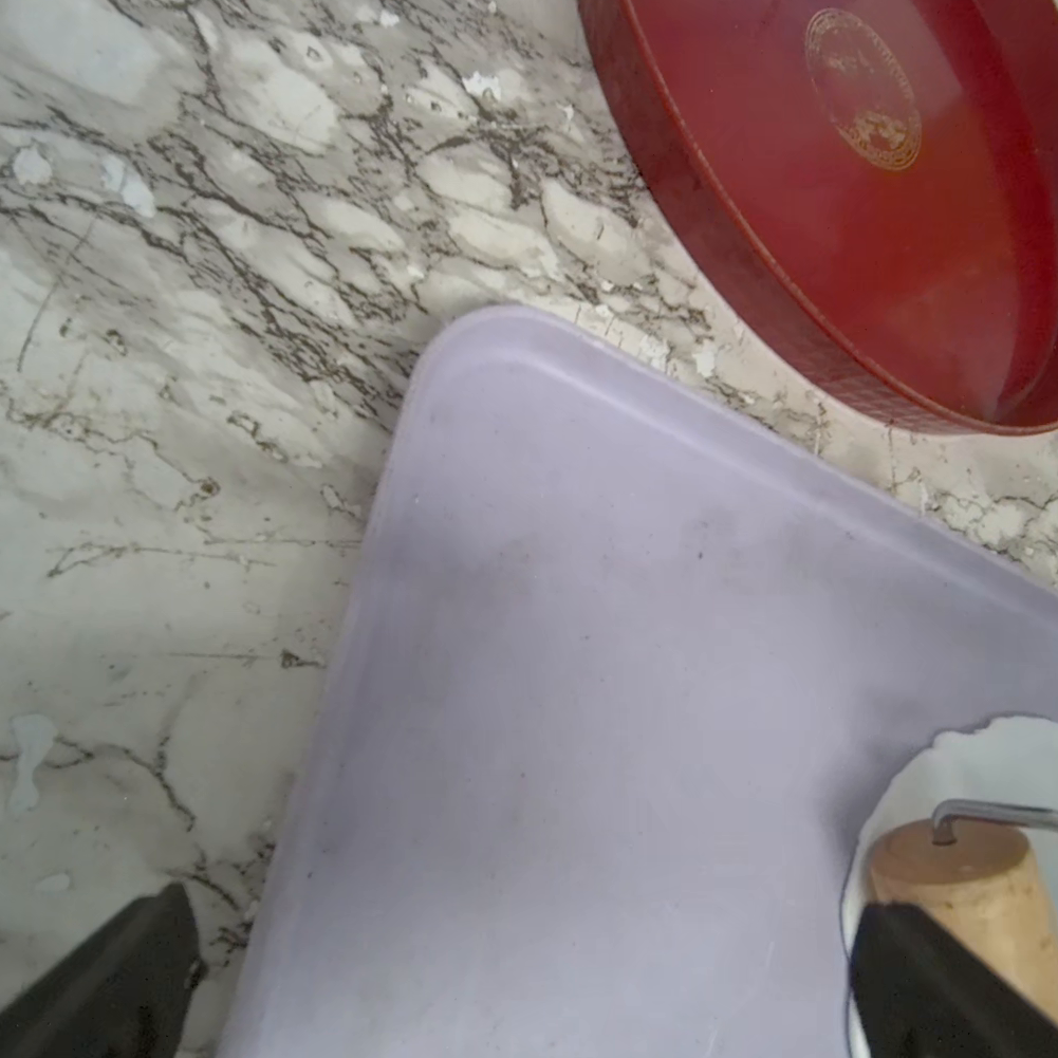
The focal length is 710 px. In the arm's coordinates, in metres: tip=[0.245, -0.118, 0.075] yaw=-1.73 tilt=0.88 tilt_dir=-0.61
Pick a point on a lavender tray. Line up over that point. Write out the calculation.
Lavender tray: at (595, 599)
Spot straight below the gripper: (380, 872)
Error right in the picture ~ 0.053 m
Error up in the picture ~ 0.058 m
Picture right, in the arm's axes = (cos(yaw), sin(yaw)) = (cos(-1.73), sin(-1.73)) = (-0.159, -0.987)
Picture up, in the arm's axes = (-sin(yaw), cos(yaw)) = (0.987, -0.159)
Move = error right * picture right + error up * picture up = 0.053 * (-0.159, -0.987) + 0.058 * (0.987, -0.159) = (0.049, -0.062) m
New position = tip + move = (0.245, -0.118) + (0.049, -0.062) = (0.294, -0.180) m
Distance to move = sqrt(0.049**2 + (-0.062)**2) = 0.079 m
Lined up before the move (within 0.02 m)? 0.079 >= 0.02, so no
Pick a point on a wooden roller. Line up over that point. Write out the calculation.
Wooden roller: at (978, 907)
Spot straight below the gripper: (380, 872)
Error right in the picture ~ 0.139 m
Error up in the picture ~ -0.011 m
Picture right, in the arm's axes = (cos(yaw), sin(yaw)) = (cos(-1.73), sin(-1.73)) = (-0.159, -0.987)
Picture up, in the arm's axes = (-sin(yaw), cos(yaw)) = (0.987, -0.159)
Move = error right * picture right + error up * picture up = 0.139 * (-0.159, -0.987) + (-0.011) * (0.987, -0.159) = (-0.033, -0.135) m
New position = tip + move = (0.245, -0.118) + (-0.033, -0.135) = (0.212, -0.253) m
Distance to move = sqrt((-0.033)**2 + (-0.135)**2) = 0.139 m
Lined up before the move (within 0.02 m)? 0.139 >= 0.02, so no
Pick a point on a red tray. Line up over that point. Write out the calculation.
Red tray: at (870, 217)
Spot straight below the gripper: (380, 872)
Error right in the picture ~ 0.184 m
Error up in the picture ~ 0.215 m
Picture right, in the arm's axes = (cos(yaw), sin(yaw)) = (cos(-1.73), sin(-1.73)) = (-0.159, -0.987)
Picture up, in the arm's axes = (-sin(yaw), cos(yaw)) = (0.987, -0.159)
Move = error right * picture right + error up * picture up = 0.184 * (-0.159, -0.987) + 0.215 * (0.987, -0.159) = (0.183, -0.216) m
New position = tip + move = (0.245, -0.118) + (0.183, -0.216) = (0.428, -0.334) m
Distance to move = sqrt(0.183**2 + (-0.216)**2) = 0.283 m
Lined up before the move (within 0.02 m)? 0.283 >= 0.02, so no
